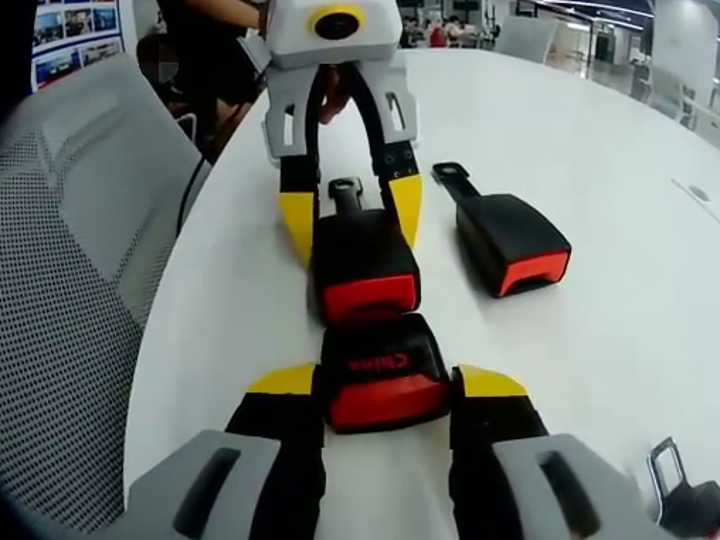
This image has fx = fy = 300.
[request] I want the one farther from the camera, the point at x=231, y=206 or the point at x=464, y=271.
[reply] point at x=231, y=206
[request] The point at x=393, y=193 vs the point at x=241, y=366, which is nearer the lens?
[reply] point at x=241, y=366
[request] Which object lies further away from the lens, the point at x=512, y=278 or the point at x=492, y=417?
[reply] point at x=512, y=278
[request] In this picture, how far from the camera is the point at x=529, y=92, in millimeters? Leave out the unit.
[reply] 515
